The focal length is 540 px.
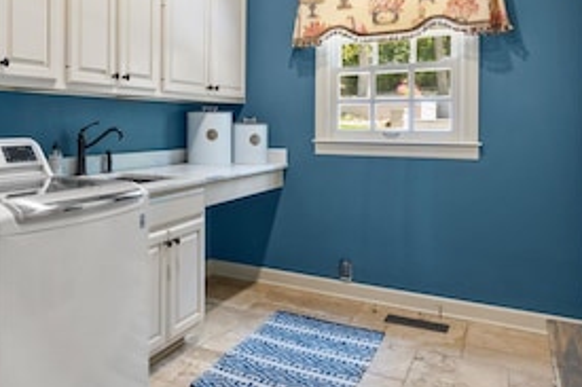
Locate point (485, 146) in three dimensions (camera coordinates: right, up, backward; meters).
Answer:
(1.12, 0.31, -3.51)

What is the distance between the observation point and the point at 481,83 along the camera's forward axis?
11.4ft

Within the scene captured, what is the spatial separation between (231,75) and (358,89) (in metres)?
0.89

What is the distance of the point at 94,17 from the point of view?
2.45m

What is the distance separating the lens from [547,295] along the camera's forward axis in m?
3.49

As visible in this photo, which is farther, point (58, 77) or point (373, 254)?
point (373, 254)

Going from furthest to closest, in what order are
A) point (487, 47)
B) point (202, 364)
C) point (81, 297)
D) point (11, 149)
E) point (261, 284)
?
point (261, 284) → point (487, 47) → point (202, 364) → point (11, 149) → point (81, 297)

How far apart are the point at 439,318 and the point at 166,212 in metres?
1.97

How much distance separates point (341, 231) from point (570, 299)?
129 centimetres

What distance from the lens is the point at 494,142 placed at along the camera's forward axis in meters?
3.49

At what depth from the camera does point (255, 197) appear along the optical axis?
4101 millimetres

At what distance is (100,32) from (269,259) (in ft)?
7.17

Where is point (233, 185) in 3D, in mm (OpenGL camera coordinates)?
(-370, 64, -3293)

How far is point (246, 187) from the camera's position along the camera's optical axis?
11.4 ft

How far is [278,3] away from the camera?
3.88 m

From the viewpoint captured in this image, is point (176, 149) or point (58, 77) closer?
point (58, 77)

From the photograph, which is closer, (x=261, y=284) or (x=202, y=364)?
(x=202, y=364)

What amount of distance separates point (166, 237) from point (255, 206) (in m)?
1.59

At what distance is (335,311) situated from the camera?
3.68 m

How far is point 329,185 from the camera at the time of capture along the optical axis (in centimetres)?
388

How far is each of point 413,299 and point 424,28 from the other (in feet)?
5.60

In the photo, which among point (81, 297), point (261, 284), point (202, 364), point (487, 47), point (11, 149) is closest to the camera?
point (81, 297)

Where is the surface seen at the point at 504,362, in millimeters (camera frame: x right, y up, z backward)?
(1023, -820, -3120)
